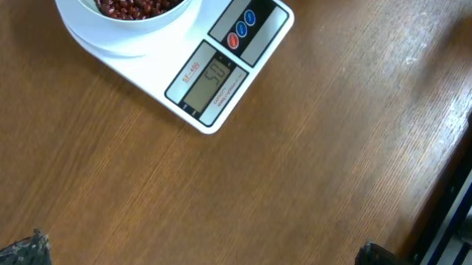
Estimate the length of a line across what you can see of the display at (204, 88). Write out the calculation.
Real span ≈ 5.2 cm
Edge pixels: (192, 106), (223, 63)
Apparent span = √((223 - 192)² + (106 - 63)²) = 53 px
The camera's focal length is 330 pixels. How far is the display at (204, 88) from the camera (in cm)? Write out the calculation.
Distance from the camera = focal length · real span / apparent span = 330 · 5.2 / 53 = 32.4 cm
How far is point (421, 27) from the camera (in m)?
0.343
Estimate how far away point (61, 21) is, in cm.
34.3
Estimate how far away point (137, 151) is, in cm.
33.0
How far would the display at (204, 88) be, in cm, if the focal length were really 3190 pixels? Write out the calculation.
Distance from the camera = focal length · real span / apparent span = 3190 · 5.2 / 53 = 313.0 cm
